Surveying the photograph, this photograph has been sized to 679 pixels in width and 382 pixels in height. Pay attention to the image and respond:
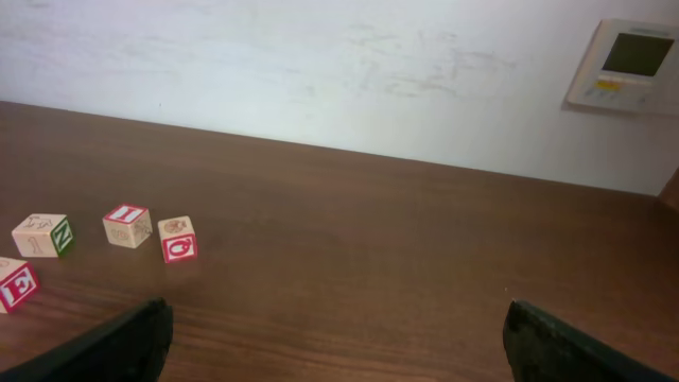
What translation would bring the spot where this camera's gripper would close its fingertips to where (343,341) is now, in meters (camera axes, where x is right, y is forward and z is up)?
(0.006, 0.188, -0.090)

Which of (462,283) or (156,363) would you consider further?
(462,283)

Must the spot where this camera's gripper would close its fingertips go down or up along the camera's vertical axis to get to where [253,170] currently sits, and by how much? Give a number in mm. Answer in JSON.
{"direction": "up", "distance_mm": 64}

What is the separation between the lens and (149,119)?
2.087ft

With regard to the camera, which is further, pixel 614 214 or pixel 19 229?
pixel 614 214

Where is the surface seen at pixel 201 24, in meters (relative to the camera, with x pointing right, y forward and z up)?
(-0.218, 0.549, 0.265)

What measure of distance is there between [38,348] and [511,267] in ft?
1.453

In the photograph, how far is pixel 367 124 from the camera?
608 millimetres

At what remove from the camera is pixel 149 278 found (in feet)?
1.035

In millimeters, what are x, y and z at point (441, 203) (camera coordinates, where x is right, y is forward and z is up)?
(154, 505, -19)

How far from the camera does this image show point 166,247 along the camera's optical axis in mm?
325

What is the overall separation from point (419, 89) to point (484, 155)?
171 millimetres

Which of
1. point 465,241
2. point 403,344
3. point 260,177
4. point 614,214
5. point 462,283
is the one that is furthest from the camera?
point 614,214

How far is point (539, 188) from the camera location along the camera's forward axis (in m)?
0.593

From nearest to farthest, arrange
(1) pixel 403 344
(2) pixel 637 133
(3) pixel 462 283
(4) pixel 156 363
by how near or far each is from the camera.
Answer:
(4) pixel 156 363, (1) pixel 403 344, (3) pixel 462 283, (2) pixel 637 133

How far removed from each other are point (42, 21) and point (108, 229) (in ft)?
1.541

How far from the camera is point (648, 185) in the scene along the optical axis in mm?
619

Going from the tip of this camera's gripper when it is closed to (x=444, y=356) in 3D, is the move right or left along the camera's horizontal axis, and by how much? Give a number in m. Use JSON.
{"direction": "right", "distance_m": 0.089}

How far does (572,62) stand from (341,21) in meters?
0.365

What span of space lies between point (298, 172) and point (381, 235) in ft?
0.597

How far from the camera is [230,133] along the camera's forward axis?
636mm

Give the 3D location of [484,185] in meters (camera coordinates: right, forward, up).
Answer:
(0.247, 0.574, 0.008)

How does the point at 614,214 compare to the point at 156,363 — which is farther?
the point at 614,214

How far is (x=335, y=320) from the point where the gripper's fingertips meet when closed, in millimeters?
220

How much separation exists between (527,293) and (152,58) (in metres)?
0.651

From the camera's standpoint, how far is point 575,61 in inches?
20.87

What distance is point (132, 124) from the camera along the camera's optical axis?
61.8cm
